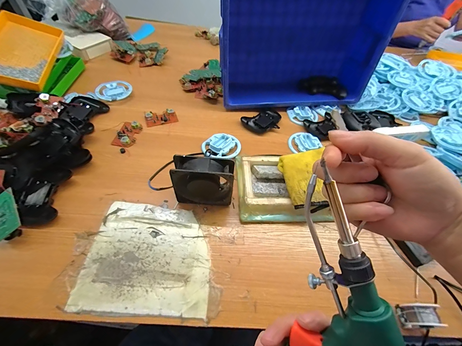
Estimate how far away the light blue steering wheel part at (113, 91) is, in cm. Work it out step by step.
Edge pixels: (94, 95), (132, 88)
Physical span ≈ 12.3 cm
Span in pixels = √((132 - 94)² + (95 - 88)²) = 39 px
Focal length ≈ 210 px
Distance from the camera = focal length · physical span / span in pixels = 210 · 12.3 / 39 = 66.2 cm
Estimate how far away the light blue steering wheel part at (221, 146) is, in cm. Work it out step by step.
Edge pixels: (201, 144), (241, 147)
Physical span ≈ 10.8 cm
Span in pixels = √((241 - 201)² + (147 - 144)²) = 40 px
Distance from the camera = focal length · physical span / span in pixels = 210 · 10.8 / 40 = 56.7 cm
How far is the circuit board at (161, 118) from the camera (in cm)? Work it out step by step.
Edge pixels: (144, 119), (176, 114)
Physical span ≈ 9.5 cm
Span in pixels = √((176 - 144)² + (119 - 114)²) = 32 px
Distance from the camera = focal length · physical span / span in pixels = 210 · 9.5 / 32 = 62.3 cm
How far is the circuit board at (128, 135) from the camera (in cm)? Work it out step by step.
Edge pixels: (136, 121), (121, 147)
Physical span ≈ 8.1 cm
Span in pixels = √((136 - 121)² + (147 - 121)²) = 30 px
Distance from the camera = focal length · physical span / span in pixels = 210 · 8.1 / 30 = 56.7 cm
